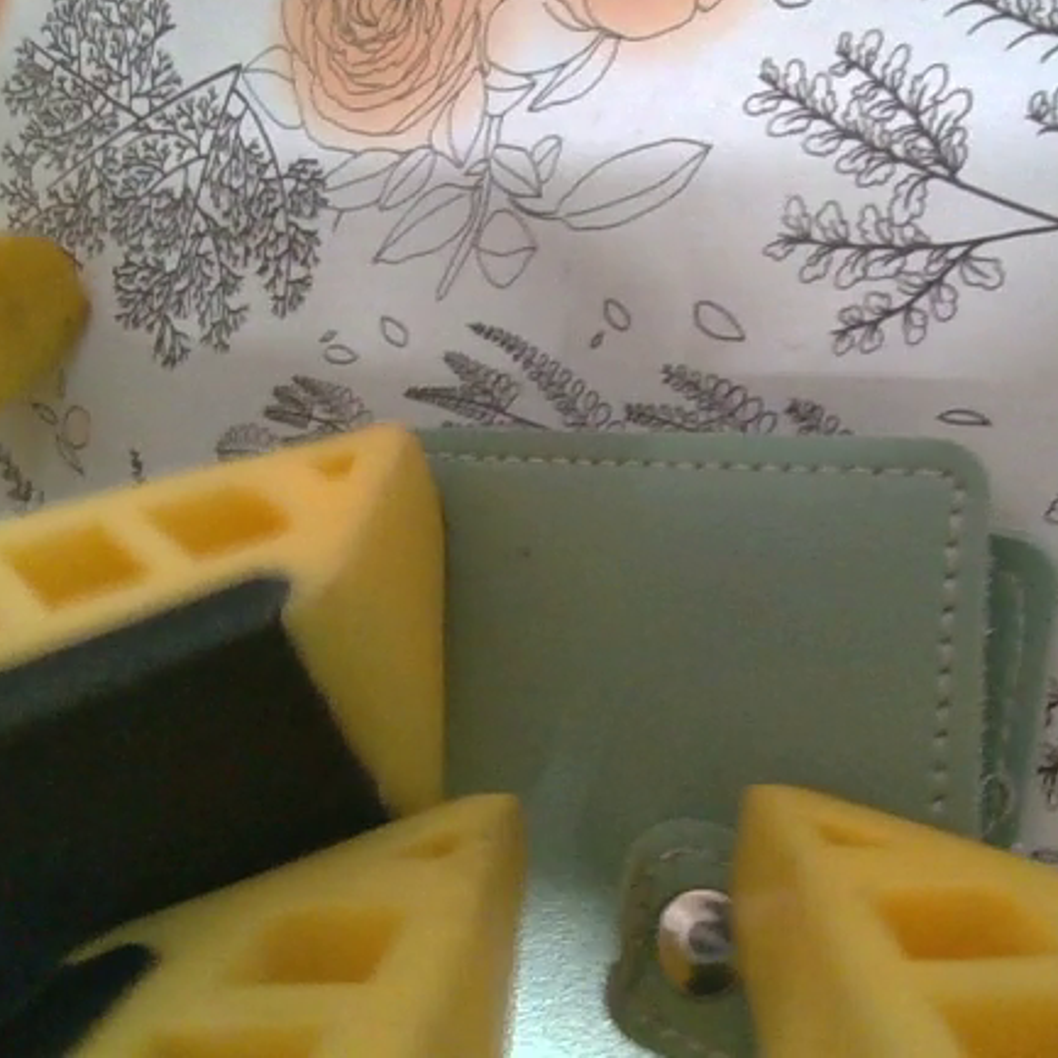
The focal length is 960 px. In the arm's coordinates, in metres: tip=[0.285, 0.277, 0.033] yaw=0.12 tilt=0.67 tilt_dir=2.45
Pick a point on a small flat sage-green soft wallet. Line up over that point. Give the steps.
Small flat sage-green soft wallet: at (697, 621)
Going straight down, the gripper lands at: (653, 825)
Offset right in the image ≈ 0.005 m
Offset up in the image ≈ 0.020 m
Image right, in the arm's axes = (cos(yaw), sin(yaw)) = (cos(0.12), sin(0.12)) = (0.993, 0.120)
Image up, in the arm's axes = (-sin(yaw), cos(yaw)) = (-0.120, 0.993)
Move = offset right * image right + offset up * image up = 0.005 * (0.993, 0.120) + 0.020 * (-0.120, 0.993) = (0.003, 0.020) m
Goal = tip + move = (0.285, 0.277) + (0.003, 0.020) = (0.288, 0.297) m
Distance to move = sqrt(0.003^2 + 0.020^2) = 0.02022 m
Lined up already (within 0.02 m)? 0.02022 >= 0.02, so no
